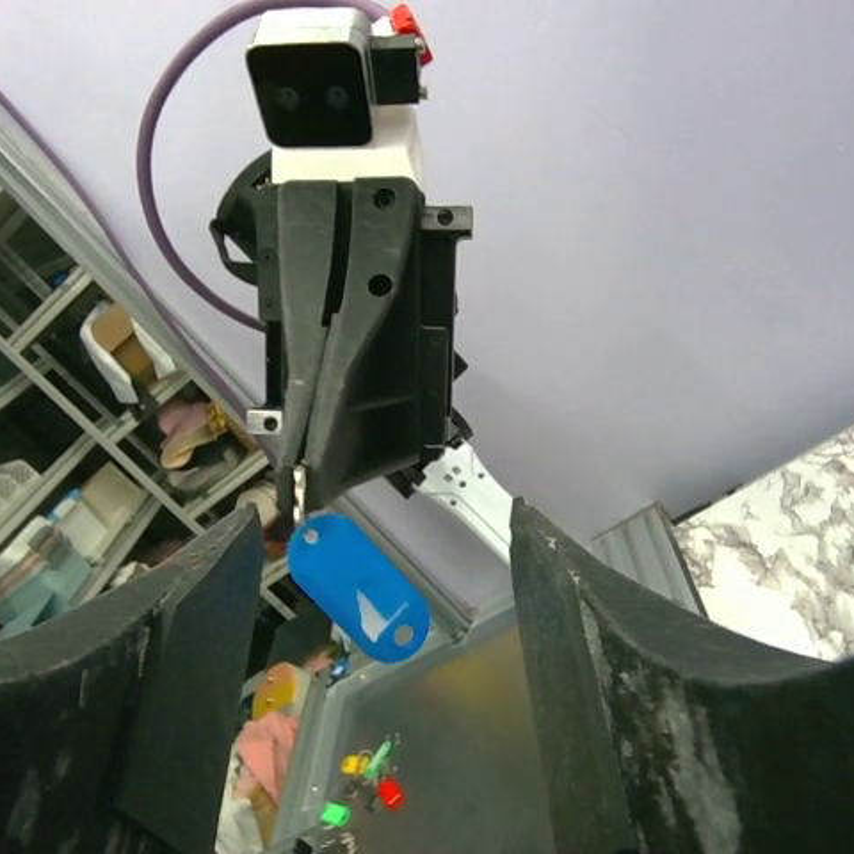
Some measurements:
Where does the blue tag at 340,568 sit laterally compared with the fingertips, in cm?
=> Left: 1.3 cm
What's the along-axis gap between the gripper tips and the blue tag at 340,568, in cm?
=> ~1.0 cm
